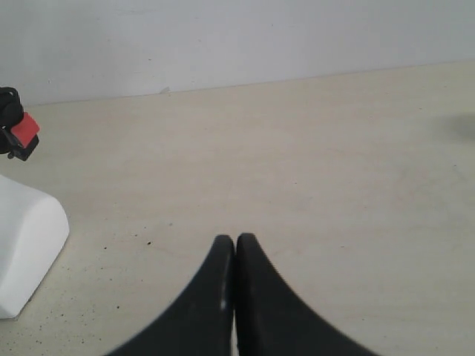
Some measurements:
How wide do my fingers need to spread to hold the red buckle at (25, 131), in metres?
Approx. 0.022m.

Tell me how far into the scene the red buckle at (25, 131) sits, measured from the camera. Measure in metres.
Approx. 0.320m.

